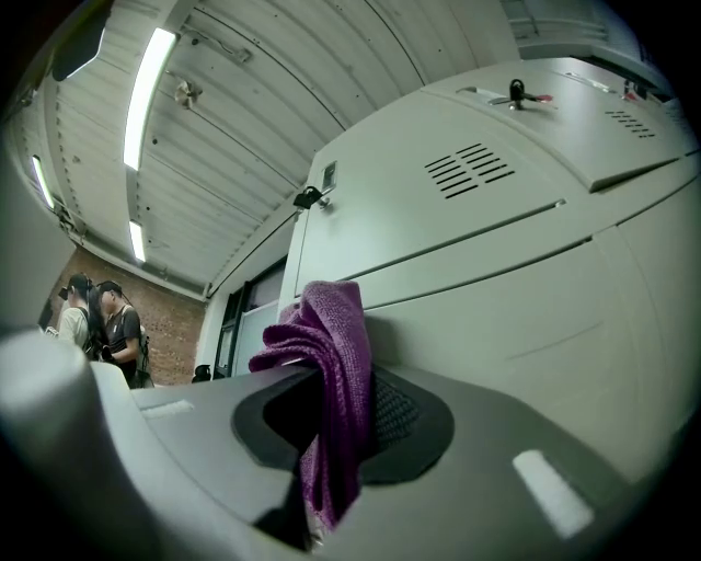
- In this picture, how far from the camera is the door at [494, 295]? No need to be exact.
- 78 mm
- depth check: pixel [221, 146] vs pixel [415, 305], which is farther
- pixel [221, 146]
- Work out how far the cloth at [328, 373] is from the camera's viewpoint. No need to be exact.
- 80 mm
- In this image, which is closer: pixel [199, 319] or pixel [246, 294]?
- pixel [246, 294]
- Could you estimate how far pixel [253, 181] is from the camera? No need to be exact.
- 1445 mm
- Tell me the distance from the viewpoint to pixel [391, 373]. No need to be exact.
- 81 mm
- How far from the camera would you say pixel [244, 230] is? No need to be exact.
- 2043 mm
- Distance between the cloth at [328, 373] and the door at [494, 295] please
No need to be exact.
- 104 mm
